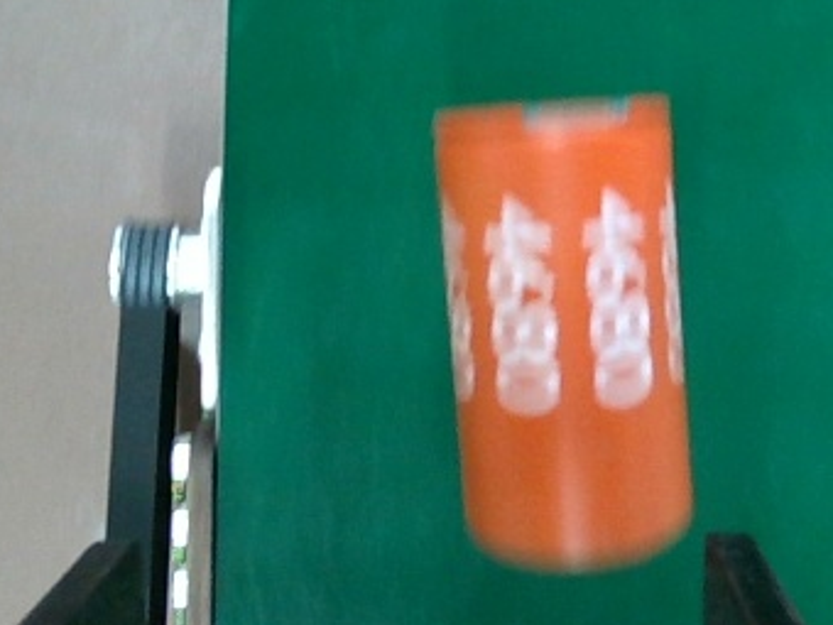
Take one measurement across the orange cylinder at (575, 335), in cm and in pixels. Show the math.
Actual size ≈ 4.5 cm
Edges: (453, 343), (680, 329)
Apparent size = √((680 - 453)² + (343 - 329)²) = 227 px
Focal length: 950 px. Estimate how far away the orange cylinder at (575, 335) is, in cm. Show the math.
Distance = focal length × actual size / apparent size = 950 × 4.5 / 227 = 18.8 cm
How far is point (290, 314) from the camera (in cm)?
19.6
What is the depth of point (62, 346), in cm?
25.6
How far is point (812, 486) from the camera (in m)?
0.215
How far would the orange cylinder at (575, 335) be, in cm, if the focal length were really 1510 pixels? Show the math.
Distance = focal length × actual size / apparent size = 1510 × 4.5 / 227 = 29.9 cm
